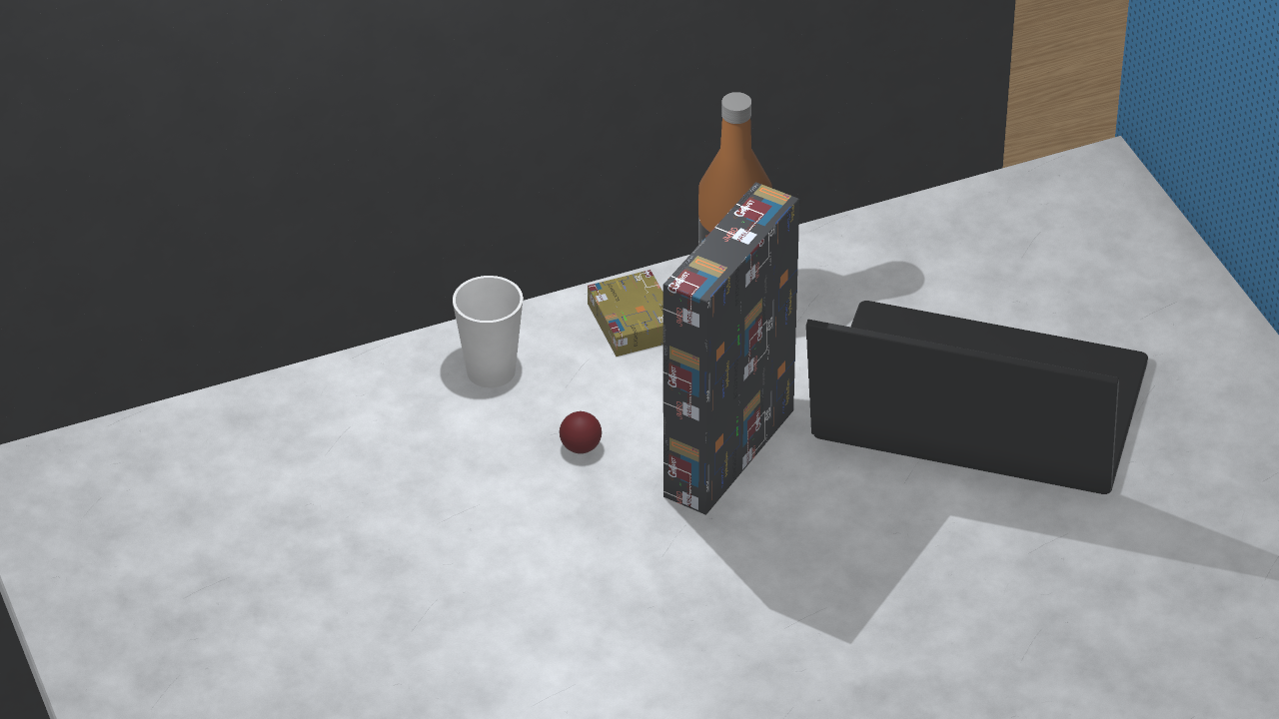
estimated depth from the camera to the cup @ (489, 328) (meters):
3.87
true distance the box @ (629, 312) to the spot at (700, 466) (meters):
0.28
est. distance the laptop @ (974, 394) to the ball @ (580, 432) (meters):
0.41
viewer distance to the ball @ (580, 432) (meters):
3.84
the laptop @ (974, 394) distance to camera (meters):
3.74
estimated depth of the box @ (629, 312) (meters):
3.98
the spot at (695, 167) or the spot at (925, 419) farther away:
spot at (695, 167)
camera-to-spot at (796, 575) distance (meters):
3.74
